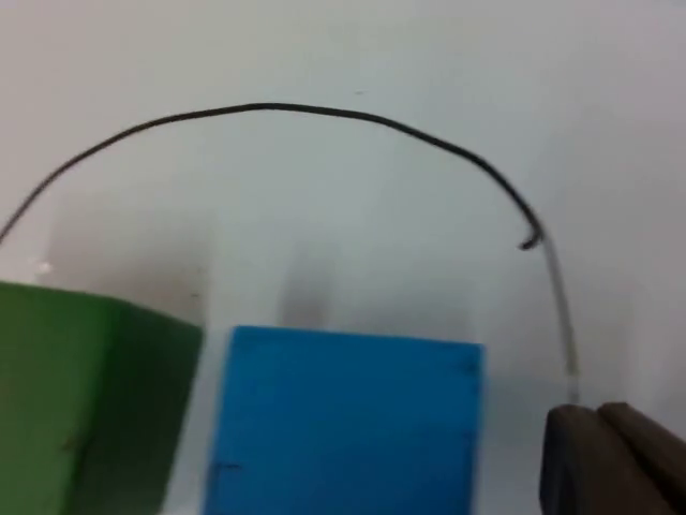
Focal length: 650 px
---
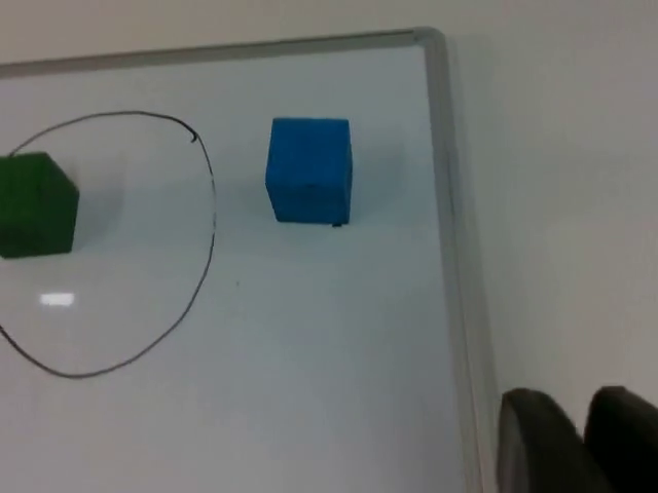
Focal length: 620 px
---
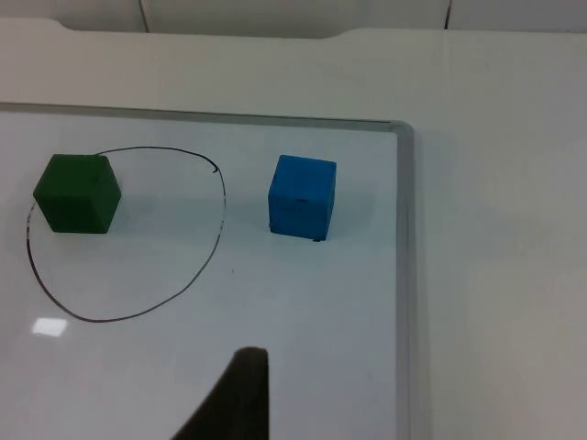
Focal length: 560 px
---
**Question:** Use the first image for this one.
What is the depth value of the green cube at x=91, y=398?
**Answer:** The depth at the green cube at x=91, y=398 is 13.1 cm.

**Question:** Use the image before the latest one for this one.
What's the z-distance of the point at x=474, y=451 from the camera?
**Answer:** Measured from the camera, the point at x=474, y=451 is 34.6 cm away.

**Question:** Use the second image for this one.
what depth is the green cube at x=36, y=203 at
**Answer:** Looking through the camera, the green cube at x=36, y=203 is about 39.4 cm away.

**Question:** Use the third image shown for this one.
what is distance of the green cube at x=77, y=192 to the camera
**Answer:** Judging by eye, the green cube at x=77, y=192 is 45.5 cm from the camera.

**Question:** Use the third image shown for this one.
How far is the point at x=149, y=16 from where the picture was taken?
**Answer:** The photo places the point at x=149, y=16 at a depth of 76.5 cm.

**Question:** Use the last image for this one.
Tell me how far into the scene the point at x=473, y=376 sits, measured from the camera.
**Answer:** The point at x=473, y=376 sits 39.7 cm from the camera.

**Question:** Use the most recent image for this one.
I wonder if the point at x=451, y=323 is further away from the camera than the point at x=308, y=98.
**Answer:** no

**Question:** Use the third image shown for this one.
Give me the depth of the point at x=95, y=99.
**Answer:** Relative to the camera, the point at x=95, y=99 sits at a depth of 63.0 cm.

